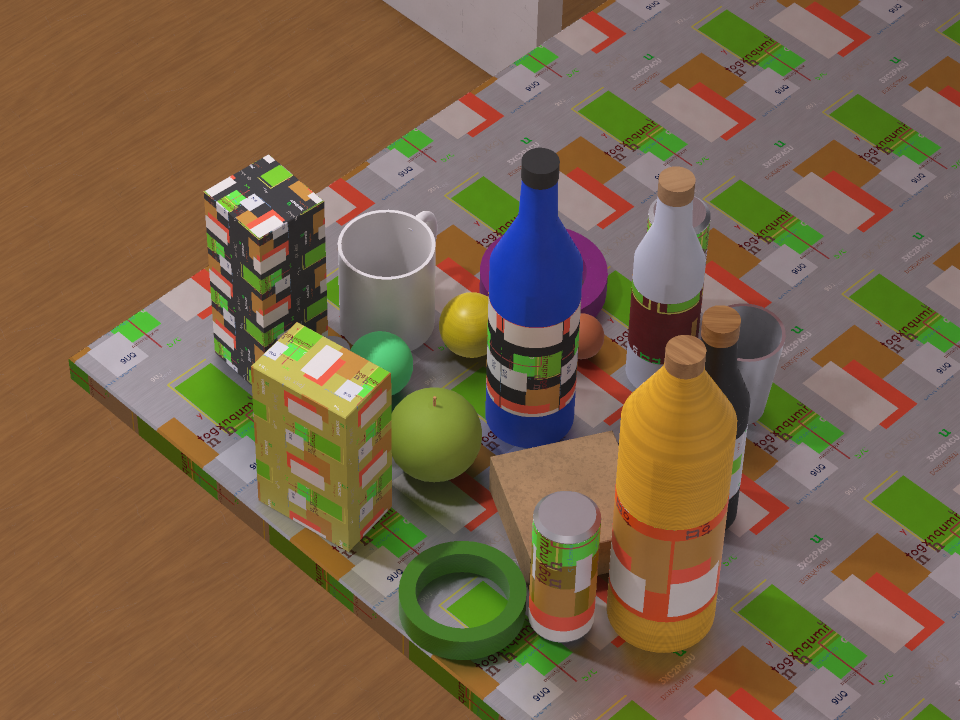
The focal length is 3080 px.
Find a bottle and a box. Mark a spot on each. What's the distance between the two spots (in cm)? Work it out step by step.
Bottle: at (665, 278), depth ≈ 254.9 cm
Box: at (323, 435), depth ≈ 244.3 cm
Gap in the image plane ≈ 30.5 cm
Depth gap = 254.9 − 244.3 = 10.6 cm
Total distance = √(gap in the image plane² + depth gap²) = √(30.5² + 10.6²) = 32.3 cm
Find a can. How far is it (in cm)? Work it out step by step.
Location: (564, 566)
Edges: (531, 565), (597, 568)
Apparent size = √((597 − 531)² + (568 − 565)²) = 66 px
Actual size ≈ 5.2 cm
Depth = focal length × actual size / apparent size = 3080 × 5.2 / 66 = 242.7 cm
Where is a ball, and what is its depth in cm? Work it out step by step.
Location: (465, 324)
Edges: (463, 293), (463, 356)
Apparent size = 356 − 293 = 63 px
Actual size ≈ 5.4 cm
Depth = focal length × actual size / apparent size = 3080 × 5.4 / 63 = 264.0 cm
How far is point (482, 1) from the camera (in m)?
4.184
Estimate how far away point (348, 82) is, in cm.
425.5
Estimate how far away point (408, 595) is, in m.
2.472
